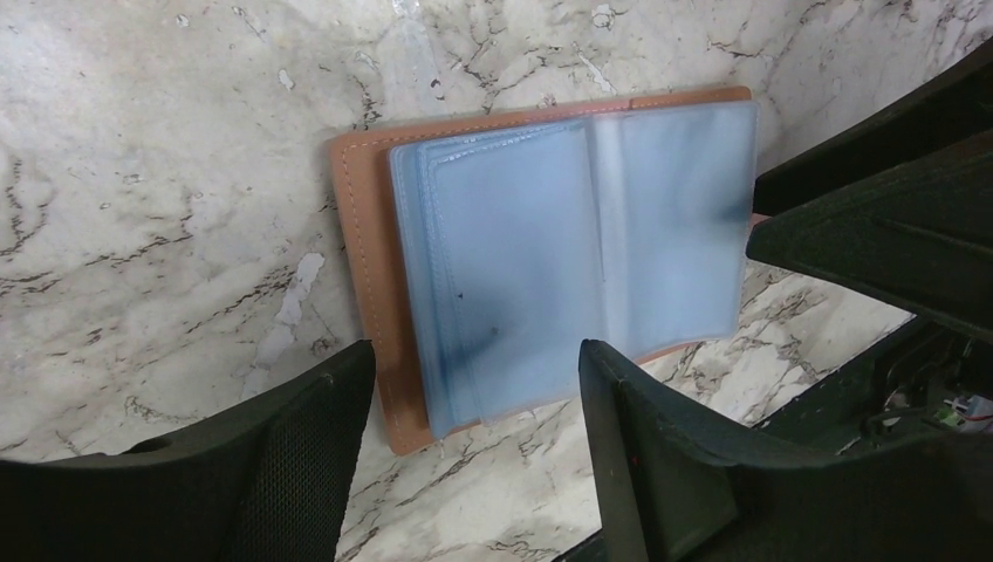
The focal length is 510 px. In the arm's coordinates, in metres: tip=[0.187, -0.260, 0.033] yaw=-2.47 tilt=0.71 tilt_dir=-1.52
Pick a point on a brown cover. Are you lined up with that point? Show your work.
Brown cover: at (360, 149)
Going straight down, the gripper lands at: (463, 338)
Error right in the picture ≈ -0.026 m
Error up in the picture ≈ 0.058 m
Picture right, in the arm's axes = (cos(yaw), sin(yaw)) = (cos(-2.47), sin(-2.47)) = (-0.783, -0.622)
Picture up, in the arm's axes = (-sin(yaw), cos(yaw)) = (0.622, -0.783)
Move = error right * picture right + error up * picture up = -0.026 * (-0.783, -0.622) + 0.058 * (0.622, -0.783) = (0.056, -0.029) m
New position = tip + move = (0.187, -0.260) + (0.056, -0.029) = (0.243, -0.289) m
Length of the move = sqrt(0.056^2 + (-0.029)^2) = 0.063 m
Lined up (within 0.02 m)? 0.063 >= 0.02, so no
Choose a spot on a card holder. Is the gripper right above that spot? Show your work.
Card holder: at (574, 219)
Going straight down, the gripper lands at: (463, 338)
Error right in the picture ≈ 0.042 m
Error up in the picture ≈ 0.033 m
Picture right, in the arm's axes = (cos(yaw), sin(yaw)) = (cos(-2.47), sin(-2.47)) = (-0.783, -0.622)
Picture up, in the arm's axes = (-sin(yaw), cos(yaw)) = (0.622, -0.783)
Move = error right * picture right + error up * picture up = 0.042 * (-0.783, -0.622) + 0.033 * (0.622, -0.783) = (-0.012, -0.052) m
New position = tip + move = (0.187, -0.260) + (-0.012, -0.052) = (0.175, -0.312) m
Length of the move = sqrt((-0.012)^2 + (-0.052)^2) = 0.053 m
Lined up (within 0.02 m)? 0.053 >= 0.02, so no
